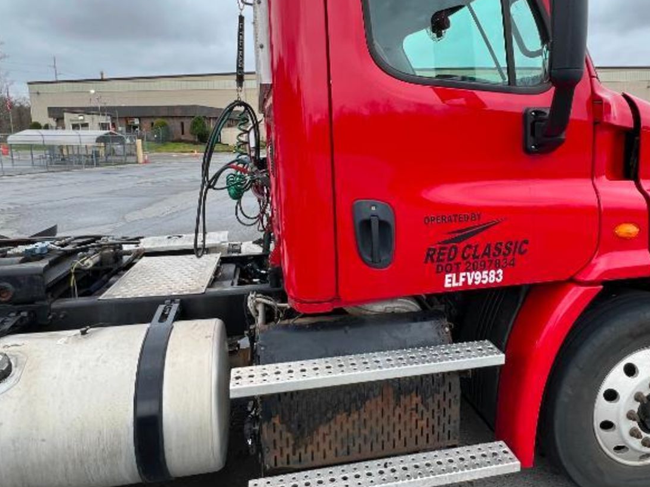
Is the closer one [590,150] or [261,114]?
[590,150]

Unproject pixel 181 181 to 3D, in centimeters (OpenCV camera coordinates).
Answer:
(-527, -237, 1895)

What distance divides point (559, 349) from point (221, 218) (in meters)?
8.62

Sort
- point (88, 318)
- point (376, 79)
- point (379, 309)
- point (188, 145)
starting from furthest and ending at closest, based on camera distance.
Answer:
point (188, 145) > point (88, 318) > point (379, 309) > point (376, 79)

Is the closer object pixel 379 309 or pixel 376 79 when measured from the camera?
pixel 376 79

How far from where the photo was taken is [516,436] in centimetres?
228

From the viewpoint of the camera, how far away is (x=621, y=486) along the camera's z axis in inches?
95.7

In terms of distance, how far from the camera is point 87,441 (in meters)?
2.07

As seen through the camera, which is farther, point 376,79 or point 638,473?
point 638,473

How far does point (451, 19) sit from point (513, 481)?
7.50 ft

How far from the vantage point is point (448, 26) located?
2.00 meters

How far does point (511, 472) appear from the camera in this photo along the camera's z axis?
6.88ft

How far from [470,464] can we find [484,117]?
1.41 metres

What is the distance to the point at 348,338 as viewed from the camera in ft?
7.11

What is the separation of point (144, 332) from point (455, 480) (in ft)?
4.66

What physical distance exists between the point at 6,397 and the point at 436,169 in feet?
6.13

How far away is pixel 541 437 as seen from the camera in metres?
2.48

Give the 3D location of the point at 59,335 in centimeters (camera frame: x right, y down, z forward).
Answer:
(-114, 38, 229)

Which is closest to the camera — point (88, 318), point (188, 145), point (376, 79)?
point (376, 79)

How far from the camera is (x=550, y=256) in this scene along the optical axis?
213 cm

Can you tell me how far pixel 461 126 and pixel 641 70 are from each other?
2465 inches

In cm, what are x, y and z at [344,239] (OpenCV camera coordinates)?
(8, -2, 198)

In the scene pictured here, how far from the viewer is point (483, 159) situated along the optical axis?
2015 mm
